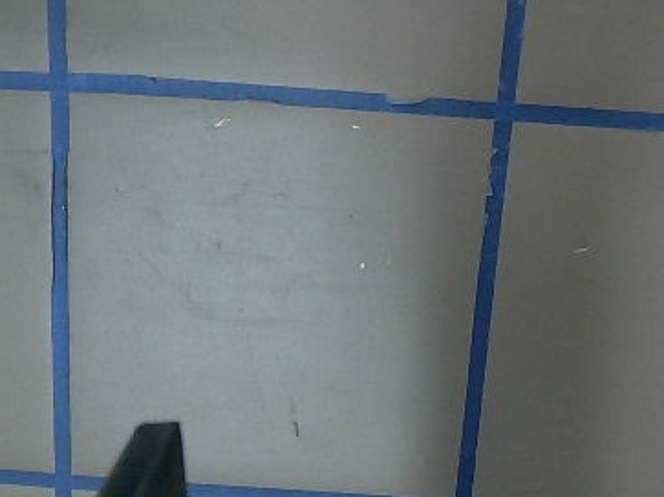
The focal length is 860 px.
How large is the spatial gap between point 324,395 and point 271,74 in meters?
0.185

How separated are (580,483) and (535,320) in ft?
0.350

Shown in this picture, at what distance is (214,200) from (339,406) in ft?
0.457

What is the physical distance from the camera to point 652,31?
43.7cm

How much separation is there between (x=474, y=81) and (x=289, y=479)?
0.839 ft

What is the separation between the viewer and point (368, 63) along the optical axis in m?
0.449

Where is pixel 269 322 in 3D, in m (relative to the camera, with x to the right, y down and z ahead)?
(-0.035, 0.042, 0.489)

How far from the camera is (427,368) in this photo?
0.491 m

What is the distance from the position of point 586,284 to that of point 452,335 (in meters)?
0.080

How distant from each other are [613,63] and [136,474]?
0.384 m

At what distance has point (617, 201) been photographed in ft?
1.509

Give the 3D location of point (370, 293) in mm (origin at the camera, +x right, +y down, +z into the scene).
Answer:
(22, 25, 481)

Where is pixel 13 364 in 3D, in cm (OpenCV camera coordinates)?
(-18.3, 6.7, 50.5)

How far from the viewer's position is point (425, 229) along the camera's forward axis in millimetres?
470

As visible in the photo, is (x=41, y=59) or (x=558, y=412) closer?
(x=41, y=59)

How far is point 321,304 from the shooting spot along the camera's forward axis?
1.590 feet

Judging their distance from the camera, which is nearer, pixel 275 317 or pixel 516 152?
pixel 516 152

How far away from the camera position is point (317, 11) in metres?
0.444

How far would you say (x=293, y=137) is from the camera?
0.462 meters

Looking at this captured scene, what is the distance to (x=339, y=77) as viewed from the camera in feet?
1.484

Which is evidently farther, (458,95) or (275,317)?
(275,317)
